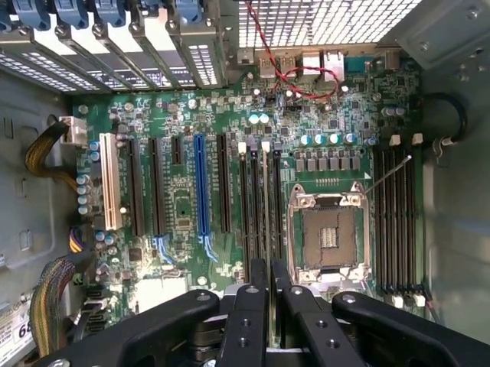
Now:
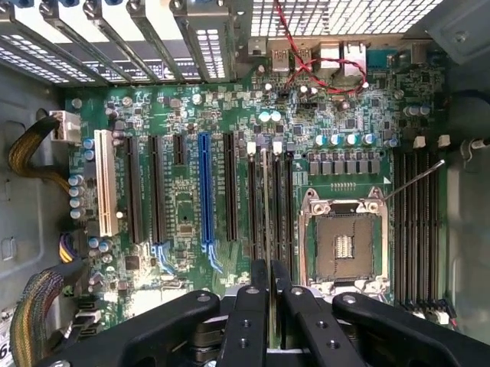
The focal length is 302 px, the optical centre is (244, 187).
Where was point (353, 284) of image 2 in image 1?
[338, 271]
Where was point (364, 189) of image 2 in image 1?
[346, 184]
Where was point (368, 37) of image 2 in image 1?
[345, 47]
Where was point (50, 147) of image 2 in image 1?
[60, 149]
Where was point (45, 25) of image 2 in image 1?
[59, 44]
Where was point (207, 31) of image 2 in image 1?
[198, 47]
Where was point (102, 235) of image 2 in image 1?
[107, 228]
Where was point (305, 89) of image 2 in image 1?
[290, 93]
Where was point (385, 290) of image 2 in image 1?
[367, 277]
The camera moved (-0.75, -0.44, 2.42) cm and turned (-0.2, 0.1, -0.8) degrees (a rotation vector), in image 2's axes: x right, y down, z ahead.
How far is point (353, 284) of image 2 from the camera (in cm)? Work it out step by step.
Same point in image 1: (338, 271)
Lens distortion: small
Corrected for the turn = (338, 271) rotated by (0.2, -0.1, 0.8) degrees = (336, 271)
Disparity in x = 336 - 353 = -17 px
Pixels from centre = 336 - 244 = 92 px
Depth = (focal length · move right - pixels from centre · move ahead) / disparity = (302 · (-0.75) - 92 · 2.42) / (-17) = (-226.5 - 222.64) / (-17) = -449.14 / (-17) = 26.4 cm
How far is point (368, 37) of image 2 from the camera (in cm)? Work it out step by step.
Same point in image 1: (345, 47)
Lens distortion: small
Corrected for the turn = (345, 47) rotated by (0.2, -0.1, 0.8) degrees = (347, 47)
Disparity in x = 347 - 368 = -21 px
Pixels from centre = 347 - 244 = 103 px
Depth = (focal length · move right - pixels from centre · move ahead) / disparity = (302 · (-0.75) - 103 · 2.42) / (-21) = (-226.5 - 249.26) / (-21) = -475.76 / (-21) = 22.7 cm
